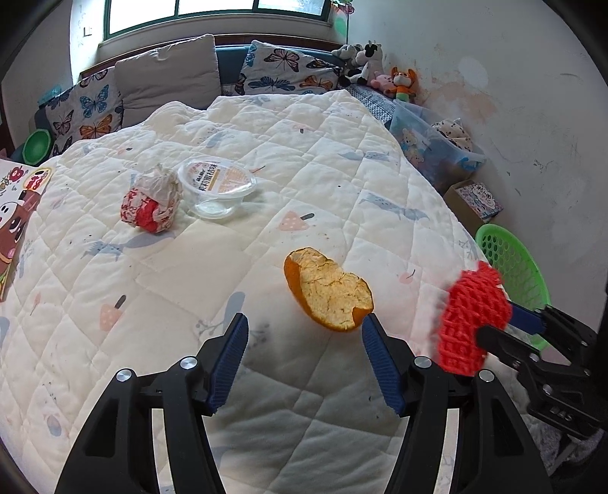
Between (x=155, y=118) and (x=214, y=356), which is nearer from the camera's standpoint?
(x=214, y=356)

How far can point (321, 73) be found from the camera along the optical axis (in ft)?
3.561

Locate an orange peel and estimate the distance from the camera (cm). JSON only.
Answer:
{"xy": [329, 295], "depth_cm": 15.8}

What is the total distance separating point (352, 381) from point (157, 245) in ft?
0.615

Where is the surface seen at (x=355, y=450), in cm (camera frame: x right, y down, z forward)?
(3.5, 12.7, 11.4)

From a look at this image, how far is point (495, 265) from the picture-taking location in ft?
1.359

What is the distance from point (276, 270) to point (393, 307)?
0.326 feet

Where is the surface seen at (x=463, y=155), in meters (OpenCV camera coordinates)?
(0.607, -0.389, 0.671)

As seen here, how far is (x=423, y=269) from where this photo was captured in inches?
8.21

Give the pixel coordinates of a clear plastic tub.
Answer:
[217, 186]

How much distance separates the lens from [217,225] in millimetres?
195

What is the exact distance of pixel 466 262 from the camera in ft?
0.746

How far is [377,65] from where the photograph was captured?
1038mm

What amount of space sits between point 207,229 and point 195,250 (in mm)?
24

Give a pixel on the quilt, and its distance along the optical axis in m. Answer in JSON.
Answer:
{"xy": [266, 152], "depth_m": 0.271}

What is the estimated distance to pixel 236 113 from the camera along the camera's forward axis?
319 millimetres

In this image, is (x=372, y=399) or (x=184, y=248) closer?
(x=372, y=399)

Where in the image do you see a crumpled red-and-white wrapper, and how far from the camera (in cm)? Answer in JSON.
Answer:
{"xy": [152, 198], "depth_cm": 14.7}

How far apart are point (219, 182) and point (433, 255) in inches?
8.72

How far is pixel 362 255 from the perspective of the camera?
8.02 inches
